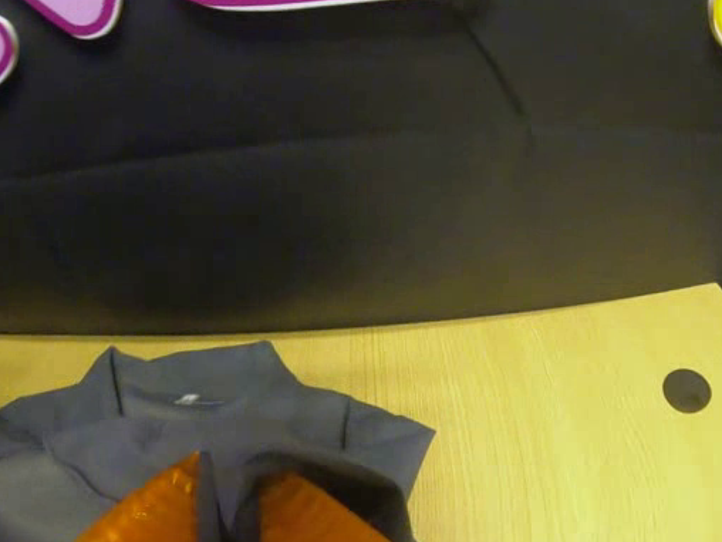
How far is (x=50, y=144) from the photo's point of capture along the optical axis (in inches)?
8.27

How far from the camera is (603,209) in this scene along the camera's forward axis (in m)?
0.304

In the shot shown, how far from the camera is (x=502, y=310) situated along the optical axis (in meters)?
0.410

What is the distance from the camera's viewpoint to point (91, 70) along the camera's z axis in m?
0.179

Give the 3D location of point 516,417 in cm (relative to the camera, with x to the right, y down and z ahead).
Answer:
(12.6, 12.3, 32.1)

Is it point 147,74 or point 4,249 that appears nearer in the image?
point 147,74

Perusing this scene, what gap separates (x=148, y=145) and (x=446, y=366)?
0.974 ft

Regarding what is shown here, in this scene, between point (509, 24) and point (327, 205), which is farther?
point (327, 205)

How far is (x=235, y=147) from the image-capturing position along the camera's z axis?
9.22 inches

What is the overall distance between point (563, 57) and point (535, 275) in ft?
0.677

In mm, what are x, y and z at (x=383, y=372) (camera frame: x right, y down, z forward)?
(22, 95, 377)

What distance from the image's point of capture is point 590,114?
0.236 meters

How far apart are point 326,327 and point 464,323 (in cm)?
12.8

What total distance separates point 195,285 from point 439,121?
0.230 meters

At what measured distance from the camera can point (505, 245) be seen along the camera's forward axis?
1.076ft

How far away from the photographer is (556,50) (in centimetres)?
20.2
